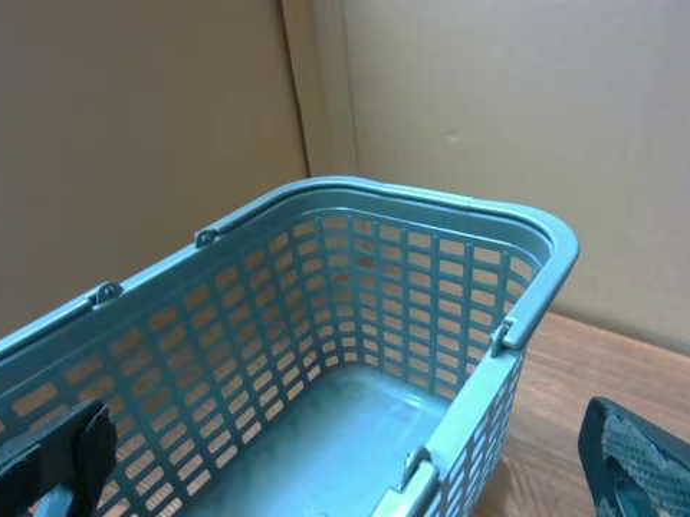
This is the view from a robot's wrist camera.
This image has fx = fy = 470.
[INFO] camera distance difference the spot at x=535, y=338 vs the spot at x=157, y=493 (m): 0.214
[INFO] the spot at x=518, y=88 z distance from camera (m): 0.587
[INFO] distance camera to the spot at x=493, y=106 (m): 0.619
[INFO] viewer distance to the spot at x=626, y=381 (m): 0.573
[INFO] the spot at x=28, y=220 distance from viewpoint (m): 0.480
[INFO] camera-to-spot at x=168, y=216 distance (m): 0.597
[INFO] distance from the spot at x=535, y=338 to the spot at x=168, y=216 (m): 0.528
